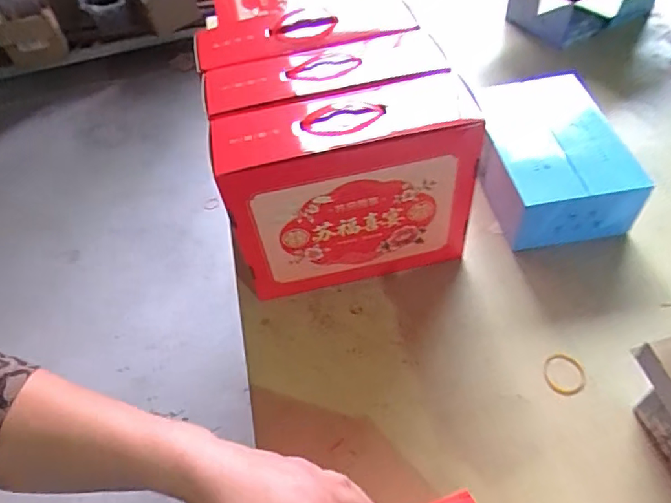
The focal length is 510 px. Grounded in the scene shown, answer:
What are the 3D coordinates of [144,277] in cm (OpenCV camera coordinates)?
(-66.1, 8.8, 176.4)

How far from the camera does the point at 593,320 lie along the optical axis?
75.3 centimetres

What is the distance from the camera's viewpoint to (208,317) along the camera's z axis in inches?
62.01

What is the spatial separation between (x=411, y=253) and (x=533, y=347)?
22.2 centimetres

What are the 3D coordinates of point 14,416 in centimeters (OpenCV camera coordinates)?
(-21.5, 11.0, 34.2)

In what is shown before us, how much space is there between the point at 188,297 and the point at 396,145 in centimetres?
120.4

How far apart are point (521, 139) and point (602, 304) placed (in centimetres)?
38.0

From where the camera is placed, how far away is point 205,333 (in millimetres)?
1525

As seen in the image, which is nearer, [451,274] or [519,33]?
[451,274]

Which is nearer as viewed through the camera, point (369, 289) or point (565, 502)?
point (565, 502)

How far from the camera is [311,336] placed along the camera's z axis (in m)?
0.774

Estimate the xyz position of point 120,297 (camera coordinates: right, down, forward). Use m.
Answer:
(-0.742, 0.160, 1.760)

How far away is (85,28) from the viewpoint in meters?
2.485

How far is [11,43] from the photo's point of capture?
2339 millimetres

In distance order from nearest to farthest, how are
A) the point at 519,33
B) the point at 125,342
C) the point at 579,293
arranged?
the point at 579,293
the point at 519,33
the point at 125,342

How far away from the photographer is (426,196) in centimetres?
70.4

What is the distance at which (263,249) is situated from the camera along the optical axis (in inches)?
28.43

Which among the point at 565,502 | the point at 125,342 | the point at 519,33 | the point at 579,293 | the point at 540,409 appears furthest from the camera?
the point at 125,342

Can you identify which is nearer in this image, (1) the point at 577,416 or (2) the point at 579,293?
(1) the point at 577,416

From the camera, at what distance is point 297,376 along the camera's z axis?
730 millimetres

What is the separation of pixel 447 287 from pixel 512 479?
0.287 m

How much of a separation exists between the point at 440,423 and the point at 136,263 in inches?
57.73

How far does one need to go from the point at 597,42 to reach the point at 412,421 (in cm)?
103.8
